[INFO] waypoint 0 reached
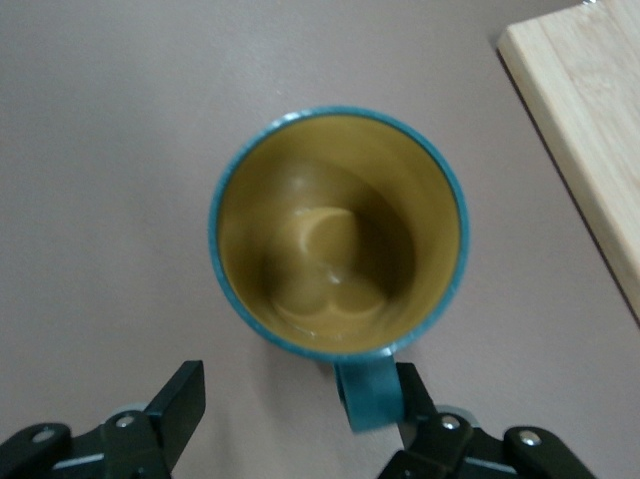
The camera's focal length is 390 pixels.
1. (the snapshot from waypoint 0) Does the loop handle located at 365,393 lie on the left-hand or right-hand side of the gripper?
Right.
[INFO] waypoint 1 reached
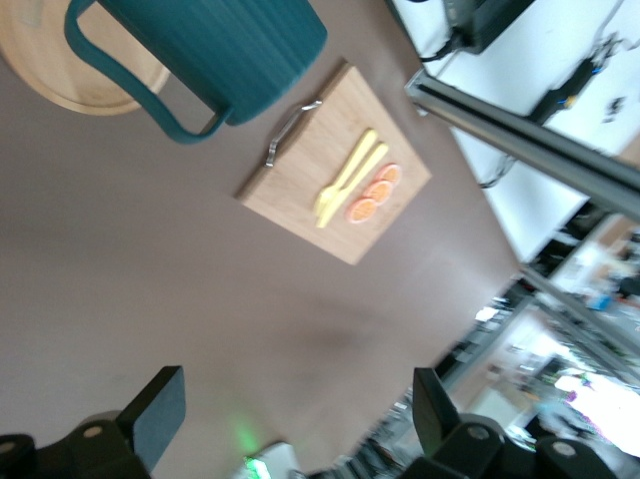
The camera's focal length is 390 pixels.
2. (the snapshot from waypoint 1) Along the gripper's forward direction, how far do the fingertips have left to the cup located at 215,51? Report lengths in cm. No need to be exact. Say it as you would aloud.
Two centimetres.
